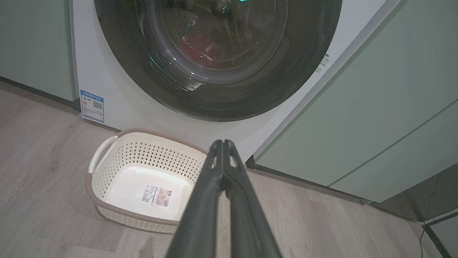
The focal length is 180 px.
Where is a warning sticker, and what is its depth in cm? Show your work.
Position in the image: (156, 194)
Edges: (143, 192), (169, 199)
Span in the image = √((169 - 143)² + (199 - 192)²) = 27 px
Actual span ≈ 8.2 cm
Depth = focal length · actual span / span in the image = 180 · 8.2 / 27 = 54.7 cm
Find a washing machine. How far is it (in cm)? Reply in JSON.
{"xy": [201, 71], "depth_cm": 47.5}
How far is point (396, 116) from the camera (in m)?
0.545
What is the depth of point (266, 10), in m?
0.368
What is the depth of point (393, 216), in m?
1.080
